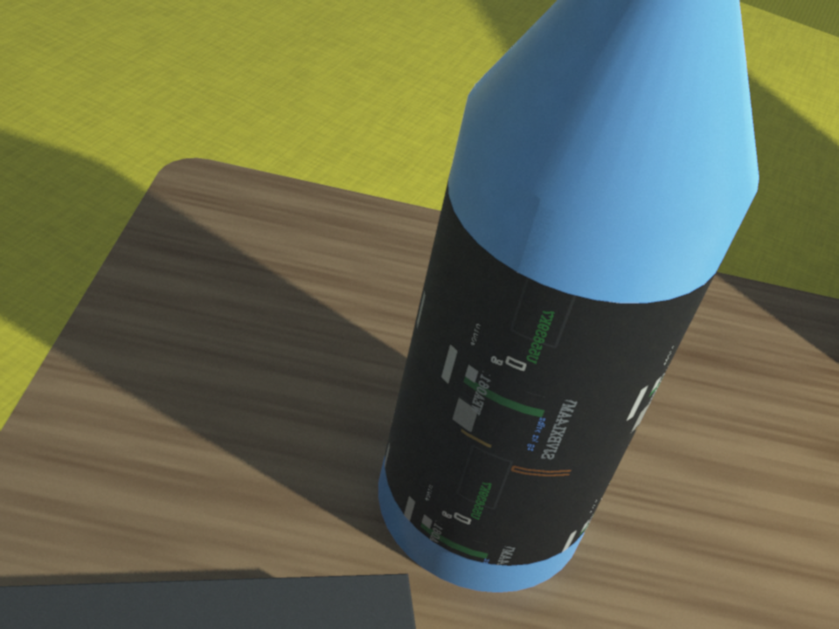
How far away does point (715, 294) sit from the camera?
0.412 metres

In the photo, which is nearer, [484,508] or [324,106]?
[484,508]

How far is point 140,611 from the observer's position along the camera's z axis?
22.6 cm

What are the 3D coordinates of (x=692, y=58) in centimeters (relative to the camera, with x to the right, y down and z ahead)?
(5.3, -5.0, 18.5)

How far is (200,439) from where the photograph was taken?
1.020ft

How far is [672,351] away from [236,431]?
5.92 inches

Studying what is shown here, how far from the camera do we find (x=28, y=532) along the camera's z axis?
277 mm

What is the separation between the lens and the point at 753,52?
596 mm

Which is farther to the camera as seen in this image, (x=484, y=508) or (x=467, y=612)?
(x=467, y=612)

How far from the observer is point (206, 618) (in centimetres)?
22.8

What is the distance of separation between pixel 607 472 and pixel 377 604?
7.3 centimetres

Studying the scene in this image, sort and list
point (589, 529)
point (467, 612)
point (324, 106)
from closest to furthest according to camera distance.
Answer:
1. point (467, 612)
2. point (589, 529)
3. point (324, 106)

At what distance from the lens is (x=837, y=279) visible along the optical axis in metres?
0.436

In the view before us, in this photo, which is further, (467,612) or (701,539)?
(701,539)

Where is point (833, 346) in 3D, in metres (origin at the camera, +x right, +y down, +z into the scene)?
(0.173, 0.013, 0.400)

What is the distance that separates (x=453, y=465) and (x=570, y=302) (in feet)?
0.226

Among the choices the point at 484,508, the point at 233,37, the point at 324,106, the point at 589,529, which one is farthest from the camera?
the point at 233,37

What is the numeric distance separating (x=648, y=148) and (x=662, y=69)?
0.050 feet

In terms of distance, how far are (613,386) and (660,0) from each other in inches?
3.53

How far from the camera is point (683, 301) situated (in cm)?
21.5

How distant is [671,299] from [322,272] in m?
0.194

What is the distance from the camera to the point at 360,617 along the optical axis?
23.5cm

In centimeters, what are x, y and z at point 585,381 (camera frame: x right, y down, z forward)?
(3.9, 1.6, 22.4)
